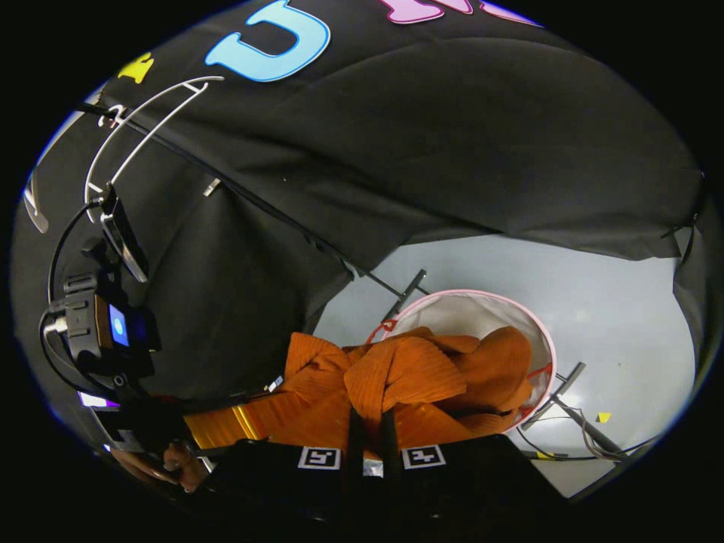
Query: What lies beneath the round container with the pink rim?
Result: A pale grey surface
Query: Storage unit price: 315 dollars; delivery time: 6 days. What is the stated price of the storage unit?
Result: The stated price of the storage unit is 315 dollars.
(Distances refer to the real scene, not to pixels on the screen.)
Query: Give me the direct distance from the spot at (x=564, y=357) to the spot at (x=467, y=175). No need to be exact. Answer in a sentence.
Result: It's about 68 cm.
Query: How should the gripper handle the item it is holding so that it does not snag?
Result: It should grip the fabric gently and lift it slowly, keeping loose folds clear of the rim.
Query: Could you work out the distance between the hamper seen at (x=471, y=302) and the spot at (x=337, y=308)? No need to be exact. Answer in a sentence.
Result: It comes to 100 cm.
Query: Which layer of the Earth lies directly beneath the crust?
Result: The mantle
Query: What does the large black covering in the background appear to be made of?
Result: It appears to be made of thin, wrinkled fabric or sheeting.
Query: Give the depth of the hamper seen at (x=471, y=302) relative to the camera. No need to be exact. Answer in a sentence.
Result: The camera is 49 cm from the hamper seen at (x=471, y=302).
